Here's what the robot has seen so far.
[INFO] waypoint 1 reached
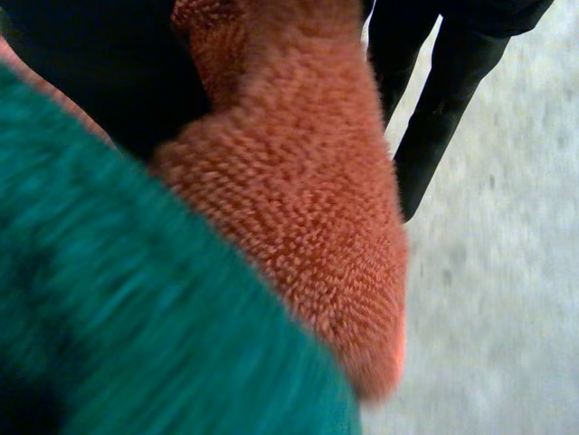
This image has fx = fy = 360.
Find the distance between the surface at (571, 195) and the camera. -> 0.464 m
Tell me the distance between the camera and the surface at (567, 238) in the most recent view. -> 0.454 m
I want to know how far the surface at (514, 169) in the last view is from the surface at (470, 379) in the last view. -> 0.278 m
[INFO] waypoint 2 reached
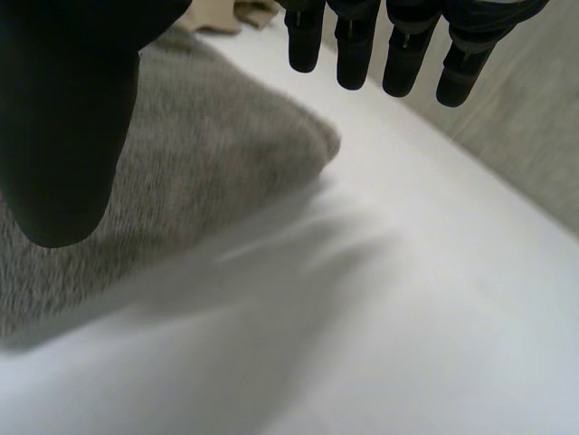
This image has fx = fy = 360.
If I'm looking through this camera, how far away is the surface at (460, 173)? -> 0.483 m
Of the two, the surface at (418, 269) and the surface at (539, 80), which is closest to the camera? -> the surface at (418, 269)
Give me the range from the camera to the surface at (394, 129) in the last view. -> 0.494 m
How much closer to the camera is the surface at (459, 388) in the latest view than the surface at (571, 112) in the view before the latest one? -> 0.296 m
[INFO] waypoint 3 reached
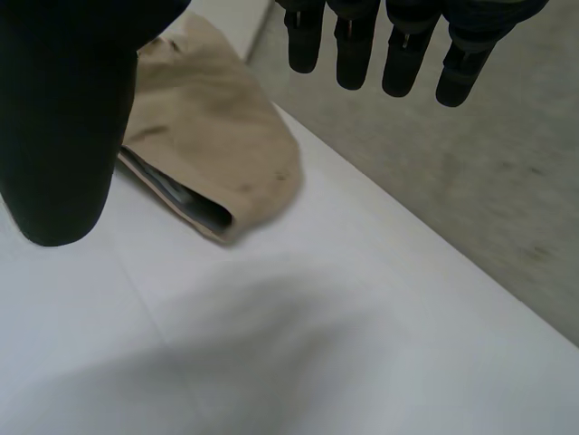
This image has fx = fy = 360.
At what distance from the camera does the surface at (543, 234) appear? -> 0.522 m
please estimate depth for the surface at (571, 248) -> 0.501 m
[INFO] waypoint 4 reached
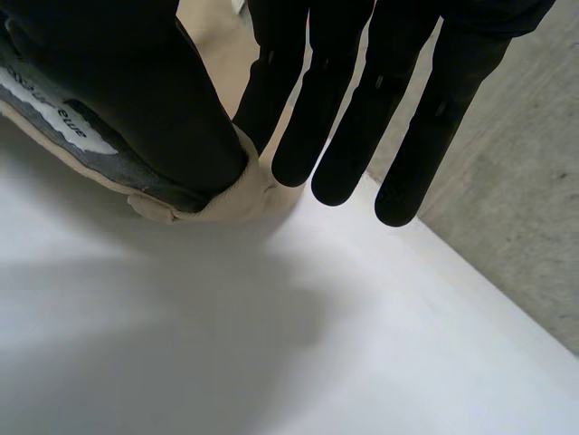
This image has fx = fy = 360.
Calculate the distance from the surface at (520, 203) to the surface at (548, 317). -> 0.141 m
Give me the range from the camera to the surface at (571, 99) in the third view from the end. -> 0.490 m
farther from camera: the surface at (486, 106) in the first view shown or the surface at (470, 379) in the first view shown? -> the surface at (486, 106) in the first view shown
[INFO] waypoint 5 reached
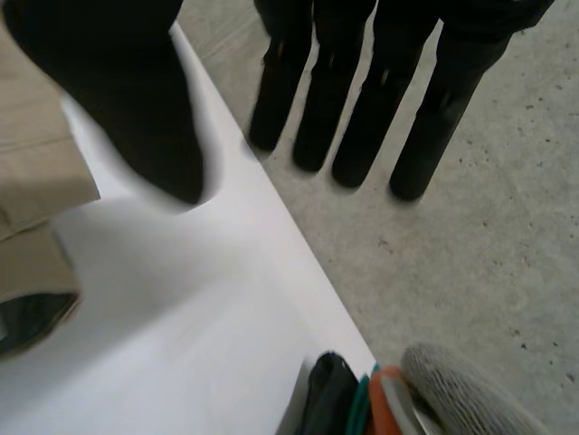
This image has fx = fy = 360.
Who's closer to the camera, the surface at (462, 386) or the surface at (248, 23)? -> the surface at (462, 386)
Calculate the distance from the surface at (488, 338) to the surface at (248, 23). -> 0.612 m
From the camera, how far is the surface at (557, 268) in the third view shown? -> 0.512 m
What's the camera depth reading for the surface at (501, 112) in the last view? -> 0.485 m
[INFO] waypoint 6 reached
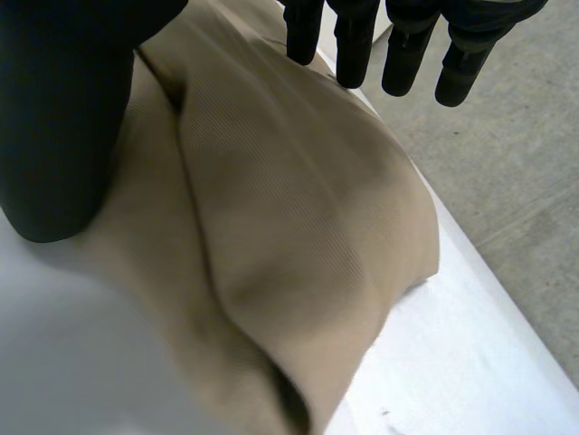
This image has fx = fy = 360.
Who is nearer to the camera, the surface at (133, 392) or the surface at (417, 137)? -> the surface at (133, 392)
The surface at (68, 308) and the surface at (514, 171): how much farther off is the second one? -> 0.499 m
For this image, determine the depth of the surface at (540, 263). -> 0.558 m
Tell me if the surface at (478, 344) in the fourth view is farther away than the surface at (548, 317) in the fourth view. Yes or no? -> no
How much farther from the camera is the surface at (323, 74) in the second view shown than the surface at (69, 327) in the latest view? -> 0.424 m
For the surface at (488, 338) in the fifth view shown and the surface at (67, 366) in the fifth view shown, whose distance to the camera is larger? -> the surface at (488, 338) in the fifth view shown
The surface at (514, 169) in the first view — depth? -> 0.477 m
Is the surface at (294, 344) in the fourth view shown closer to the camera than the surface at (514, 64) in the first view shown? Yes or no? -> yes
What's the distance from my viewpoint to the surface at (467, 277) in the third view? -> 0.509 m
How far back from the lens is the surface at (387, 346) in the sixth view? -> 0.189 m
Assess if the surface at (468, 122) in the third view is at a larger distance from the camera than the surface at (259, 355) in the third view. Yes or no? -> yes
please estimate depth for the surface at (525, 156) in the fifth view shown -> 0.486 m
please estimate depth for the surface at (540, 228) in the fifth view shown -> 0.493 m
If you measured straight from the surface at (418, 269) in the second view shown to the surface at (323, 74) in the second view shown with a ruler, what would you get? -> 0.380 m
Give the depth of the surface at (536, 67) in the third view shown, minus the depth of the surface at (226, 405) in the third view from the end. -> 0.418 m
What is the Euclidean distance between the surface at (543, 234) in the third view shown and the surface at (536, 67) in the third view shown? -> 0.248 m
